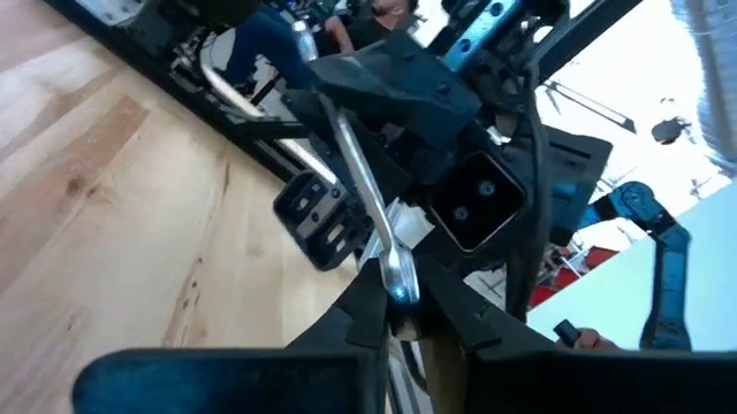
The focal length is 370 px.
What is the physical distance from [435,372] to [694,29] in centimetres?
366.2

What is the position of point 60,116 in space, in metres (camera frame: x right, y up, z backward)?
(-0.241, 0.073, -0.287)

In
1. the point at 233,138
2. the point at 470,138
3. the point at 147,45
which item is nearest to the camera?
the point at 470,138

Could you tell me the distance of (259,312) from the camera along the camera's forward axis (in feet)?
1.04

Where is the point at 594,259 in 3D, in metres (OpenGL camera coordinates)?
(1.926, -0.421, -3.182)

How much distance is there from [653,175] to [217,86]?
3.99 m

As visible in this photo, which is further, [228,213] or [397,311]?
[228,213]

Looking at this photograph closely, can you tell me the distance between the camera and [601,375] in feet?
0.12

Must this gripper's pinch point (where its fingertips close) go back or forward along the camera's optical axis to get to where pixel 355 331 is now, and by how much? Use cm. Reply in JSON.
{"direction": "back", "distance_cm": 4.6}

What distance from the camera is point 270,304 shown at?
1.101ft

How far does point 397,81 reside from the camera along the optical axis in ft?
0.55

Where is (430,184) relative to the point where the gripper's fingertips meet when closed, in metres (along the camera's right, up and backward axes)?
(0.022, 0.033, -0.092)

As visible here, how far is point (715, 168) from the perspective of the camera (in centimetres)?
319.9

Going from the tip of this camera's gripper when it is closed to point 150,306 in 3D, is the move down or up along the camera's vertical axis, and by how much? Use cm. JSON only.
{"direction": "down", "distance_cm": 4.3}

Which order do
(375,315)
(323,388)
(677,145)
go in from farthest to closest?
(677,145), (375,315), (323,388)

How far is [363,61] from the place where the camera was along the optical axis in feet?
0.52

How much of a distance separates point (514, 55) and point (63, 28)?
1.411 feet

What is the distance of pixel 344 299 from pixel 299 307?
1.016 feet

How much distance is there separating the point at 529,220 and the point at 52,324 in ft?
0.83

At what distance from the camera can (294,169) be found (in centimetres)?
55.1

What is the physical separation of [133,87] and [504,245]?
406 millimetres

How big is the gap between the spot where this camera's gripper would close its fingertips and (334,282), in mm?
359

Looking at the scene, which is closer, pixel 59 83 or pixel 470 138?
pixel 470 138

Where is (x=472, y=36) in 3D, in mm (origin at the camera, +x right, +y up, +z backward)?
(48, 82, -175)

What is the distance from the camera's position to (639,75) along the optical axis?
3.09 metres

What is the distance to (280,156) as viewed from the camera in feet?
1.78
